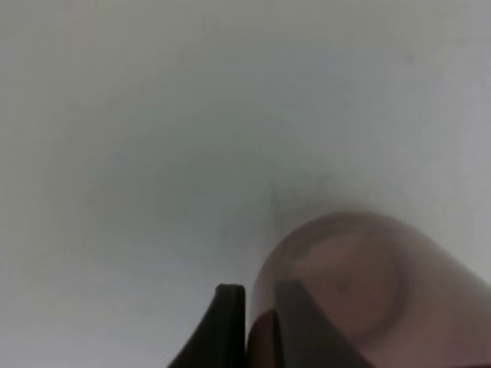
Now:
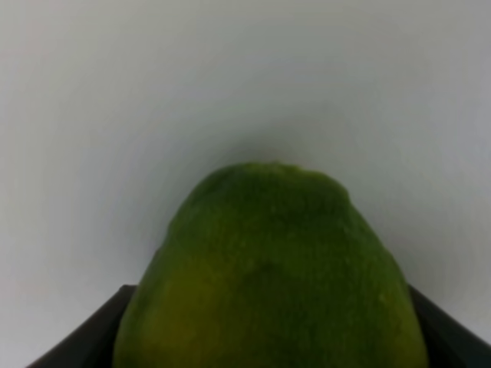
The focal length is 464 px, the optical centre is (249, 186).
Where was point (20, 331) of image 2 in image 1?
out of view
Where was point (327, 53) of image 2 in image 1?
out of view
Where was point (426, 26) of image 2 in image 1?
out of view
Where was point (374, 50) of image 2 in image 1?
out of view
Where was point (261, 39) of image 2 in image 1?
out of view
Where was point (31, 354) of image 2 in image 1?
out of view
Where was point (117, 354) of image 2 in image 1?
on the gripper
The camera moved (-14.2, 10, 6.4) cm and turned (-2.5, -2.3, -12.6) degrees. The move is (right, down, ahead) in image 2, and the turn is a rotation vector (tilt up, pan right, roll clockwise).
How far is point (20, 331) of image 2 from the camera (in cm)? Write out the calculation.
Match in image 1: out of view, so can't triangulate
Depth ≈ 13.3 cm
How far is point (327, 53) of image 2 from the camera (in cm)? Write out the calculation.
Match in image 1: out of view, so can't triangulate
Depth ≈ 10.8 cm
